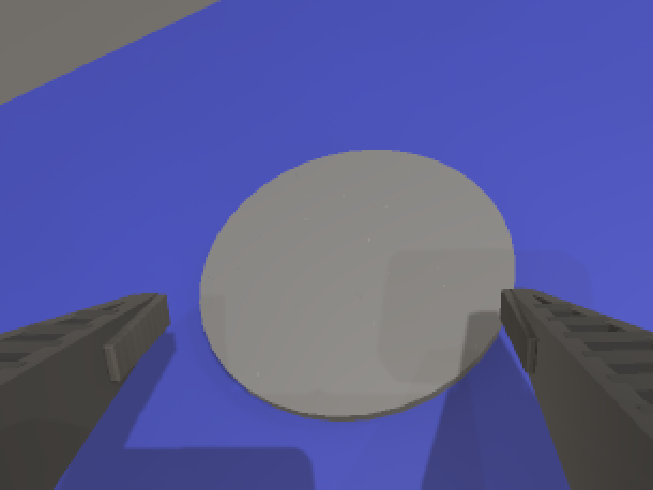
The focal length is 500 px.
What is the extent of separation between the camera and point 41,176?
192 millimetres

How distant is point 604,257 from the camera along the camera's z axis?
124mm

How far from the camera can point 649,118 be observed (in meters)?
0.149

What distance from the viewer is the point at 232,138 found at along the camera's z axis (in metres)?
0.185

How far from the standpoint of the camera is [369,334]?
0.122 meters

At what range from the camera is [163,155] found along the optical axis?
18.6 centimetres

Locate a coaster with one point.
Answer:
(356, 285)

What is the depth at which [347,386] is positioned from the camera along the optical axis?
4.56 inches

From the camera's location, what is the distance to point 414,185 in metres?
0.148
